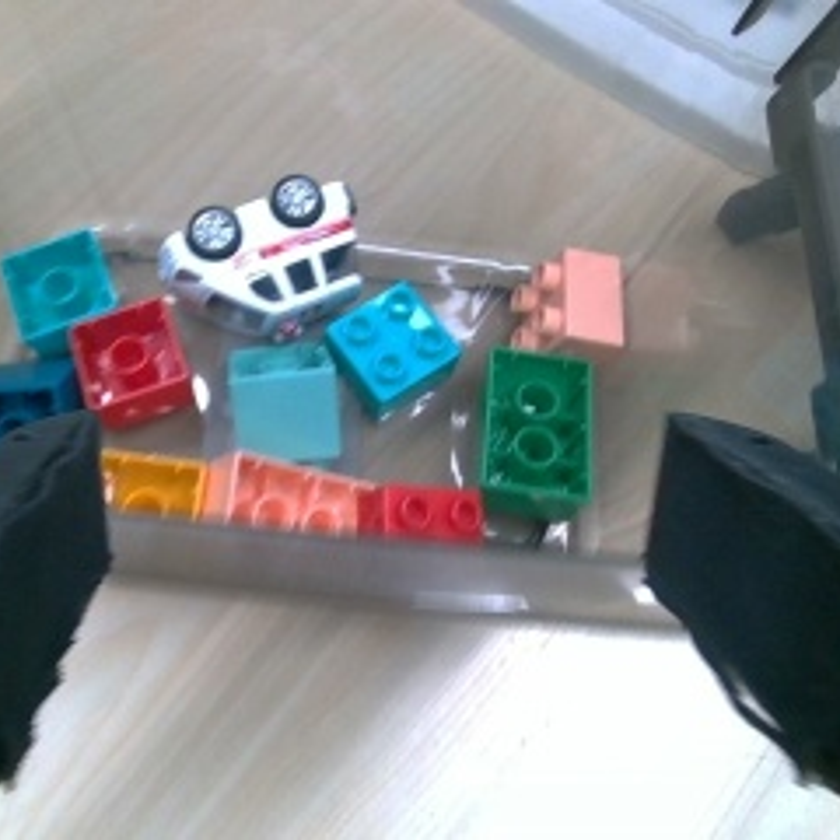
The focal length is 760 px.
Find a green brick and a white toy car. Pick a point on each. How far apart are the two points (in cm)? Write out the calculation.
Green brick: pixel (540, 383), depth: about 24.1 cm
White toy car: pixel (257, 264), depth: about 23.1 cm
Difference in the image plane: about 9.6 cm
Depth difference = 24.1 - 23.1 = 1.0 cm
Total distance = sqrt(difference in the image plane^2 + depth difference^2) = sqrt(9.6^2 + 1.0^2) = 9.7 cm
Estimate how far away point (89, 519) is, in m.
0.090
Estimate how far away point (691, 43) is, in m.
0.317
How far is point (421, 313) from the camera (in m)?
0.248
